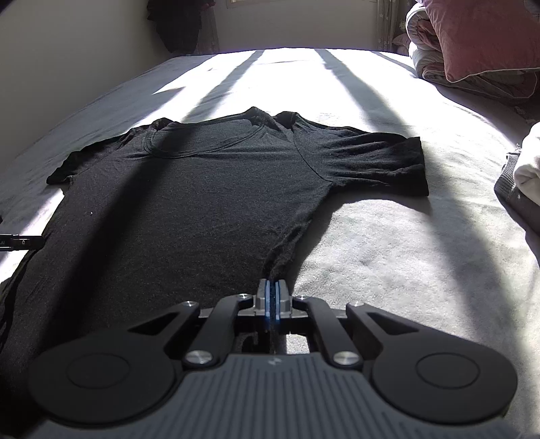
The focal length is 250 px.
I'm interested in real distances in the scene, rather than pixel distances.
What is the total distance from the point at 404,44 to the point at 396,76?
1204mm

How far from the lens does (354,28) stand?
1648 mm

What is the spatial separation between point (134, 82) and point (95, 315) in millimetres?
1301

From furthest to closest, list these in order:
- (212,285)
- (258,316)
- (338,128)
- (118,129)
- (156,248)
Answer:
(118,129)
(338,128)
(156,248)
(212,285)
(258,316)

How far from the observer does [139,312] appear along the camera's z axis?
154mm

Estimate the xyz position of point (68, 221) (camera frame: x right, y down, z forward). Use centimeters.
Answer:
(-26.2, -0.4, 24.1)

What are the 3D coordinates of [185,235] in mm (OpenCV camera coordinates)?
(-74, 10, 204)

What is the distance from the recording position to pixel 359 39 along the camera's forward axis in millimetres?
1704

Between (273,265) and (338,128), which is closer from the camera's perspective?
(273,265)

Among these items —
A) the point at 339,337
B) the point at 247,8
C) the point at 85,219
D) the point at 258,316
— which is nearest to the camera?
the point at 339,337

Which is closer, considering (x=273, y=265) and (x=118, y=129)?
(x=273, y=265)

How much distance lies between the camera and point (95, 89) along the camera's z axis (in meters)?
1.330

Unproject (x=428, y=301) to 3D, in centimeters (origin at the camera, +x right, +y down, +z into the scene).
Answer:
(10.5, 5.3, 14.1)

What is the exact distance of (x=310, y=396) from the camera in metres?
0.044

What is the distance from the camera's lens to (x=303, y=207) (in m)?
0.211

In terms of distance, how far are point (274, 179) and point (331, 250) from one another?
0.101 metres

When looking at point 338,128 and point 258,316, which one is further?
point 338,128

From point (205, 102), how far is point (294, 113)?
0.263 m

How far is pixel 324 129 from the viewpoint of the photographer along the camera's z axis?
1.075 ft

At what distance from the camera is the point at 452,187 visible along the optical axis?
0.224 metres

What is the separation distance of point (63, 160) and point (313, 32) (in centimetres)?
230.2

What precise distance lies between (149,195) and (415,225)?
270mm

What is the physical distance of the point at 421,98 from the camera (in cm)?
43.5
